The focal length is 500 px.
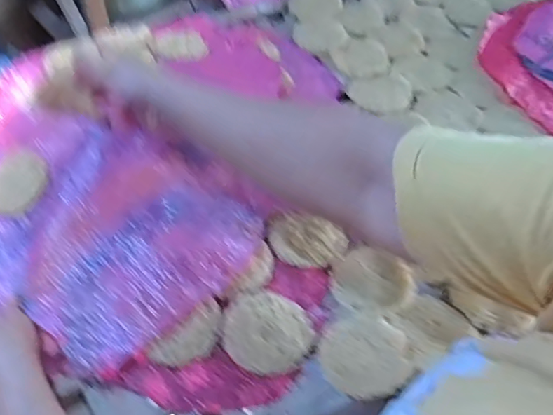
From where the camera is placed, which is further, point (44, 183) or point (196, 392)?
point (44, 183)

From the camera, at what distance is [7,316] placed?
414 mm

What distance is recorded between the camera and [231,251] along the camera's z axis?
1.637 feet

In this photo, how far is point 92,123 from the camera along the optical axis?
0.53m

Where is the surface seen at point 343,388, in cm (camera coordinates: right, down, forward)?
(5.6, 15.6, 43.5)

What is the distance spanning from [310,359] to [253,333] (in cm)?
5.6

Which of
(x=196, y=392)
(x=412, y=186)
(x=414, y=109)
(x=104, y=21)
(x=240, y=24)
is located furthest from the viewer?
(x=104, y=21)

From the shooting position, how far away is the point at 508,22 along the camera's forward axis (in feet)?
2.52

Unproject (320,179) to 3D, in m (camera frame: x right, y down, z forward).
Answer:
(0.031, -0.020, 0.371)

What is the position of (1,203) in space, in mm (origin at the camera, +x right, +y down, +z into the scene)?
(-301, -4, 518)

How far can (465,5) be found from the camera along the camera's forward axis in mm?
815

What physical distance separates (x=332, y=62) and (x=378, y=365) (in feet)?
1.43

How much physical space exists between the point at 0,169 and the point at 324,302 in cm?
38.4

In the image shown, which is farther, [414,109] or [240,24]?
[240,24]

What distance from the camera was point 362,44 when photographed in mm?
748

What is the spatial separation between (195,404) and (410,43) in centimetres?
57.9

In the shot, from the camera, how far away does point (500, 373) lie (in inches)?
11.69

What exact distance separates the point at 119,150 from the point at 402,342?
13.40 inches

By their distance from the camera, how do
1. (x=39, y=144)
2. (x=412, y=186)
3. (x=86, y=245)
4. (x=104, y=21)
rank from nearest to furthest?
(x=412, y=186) < (x=86, y=245) < (x=39, y=144) < (x=104, y=21)

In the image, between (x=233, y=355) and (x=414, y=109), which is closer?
(x=233, y=355)

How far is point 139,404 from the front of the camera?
41.5 centimetres

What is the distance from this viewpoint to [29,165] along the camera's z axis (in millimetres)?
532

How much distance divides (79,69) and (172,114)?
0.11 meters
